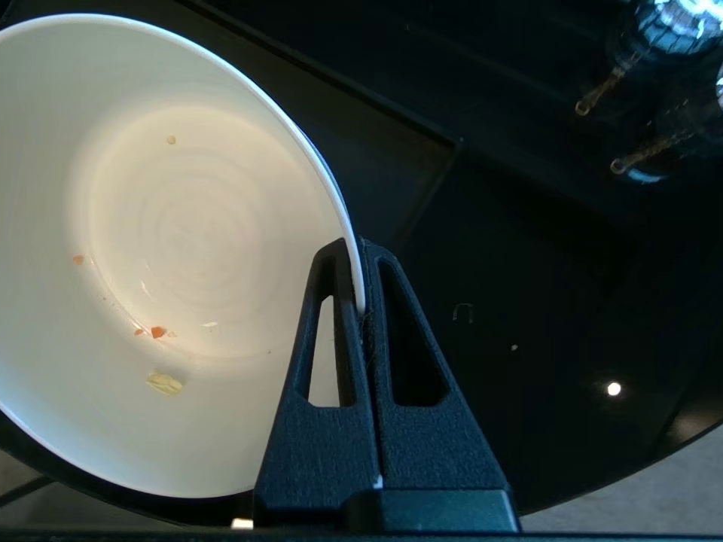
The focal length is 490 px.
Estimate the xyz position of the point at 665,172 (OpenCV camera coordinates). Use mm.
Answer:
(208, -68, 355)

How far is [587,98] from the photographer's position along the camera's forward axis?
360 millimetres

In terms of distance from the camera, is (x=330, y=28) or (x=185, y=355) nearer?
(x=185, y=355)

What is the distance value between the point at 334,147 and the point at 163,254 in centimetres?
20.8

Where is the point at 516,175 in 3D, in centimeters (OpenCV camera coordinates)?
(10.9, -6.8, 35.8)

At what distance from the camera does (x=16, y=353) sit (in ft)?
0.472

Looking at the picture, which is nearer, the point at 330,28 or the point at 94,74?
the point at 94,74

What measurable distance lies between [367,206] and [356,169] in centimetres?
2.8

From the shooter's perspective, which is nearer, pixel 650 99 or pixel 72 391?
pixel 72 391

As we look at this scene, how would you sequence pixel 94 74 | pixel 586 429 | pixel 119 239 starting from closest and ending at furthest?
pixel 94 74 < pixel 119 239 < pixel 586 429

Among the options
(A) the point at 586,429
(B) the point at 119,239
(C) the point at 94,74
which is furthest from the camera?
(A) the point at 586,429

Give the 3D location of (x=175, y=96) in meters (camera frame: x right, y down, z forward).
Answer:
(-0.057, -0.053, 0.144)

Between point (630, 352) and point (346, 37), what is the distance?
11.91 inches

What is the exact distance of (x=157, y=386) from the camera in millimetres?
167

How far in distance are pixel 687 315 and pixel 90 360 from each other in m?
0.360

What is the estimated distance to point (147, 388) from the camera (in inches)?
6.49

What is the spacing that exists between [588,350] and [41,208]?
33.1 cm

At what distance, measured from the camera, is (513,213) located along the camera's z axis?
355 mm

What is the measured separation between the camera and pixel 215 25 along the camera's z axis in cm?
36.6

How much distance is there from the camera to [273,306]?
0.558ft

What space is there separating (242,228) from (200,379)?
0.189 ft

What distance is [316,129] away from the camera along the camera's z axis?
0.354m

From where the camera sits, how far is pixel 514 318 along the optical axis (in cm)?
34.8
